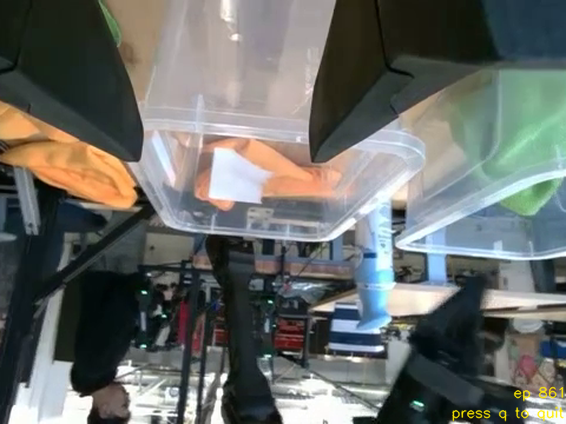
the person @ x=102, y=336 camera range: 200.0 centimeters
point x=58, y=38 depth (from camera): 6.7 centimeters
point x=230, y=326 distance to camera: 64.1 centimeters
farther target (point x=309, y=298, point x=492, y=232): Point x=309, y=298
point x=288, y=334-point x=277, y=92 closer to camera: Point x=277, y=92
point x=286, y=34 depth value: 24.5 centimeters
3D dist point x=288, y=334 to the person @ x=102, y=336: 239.9 centimeters
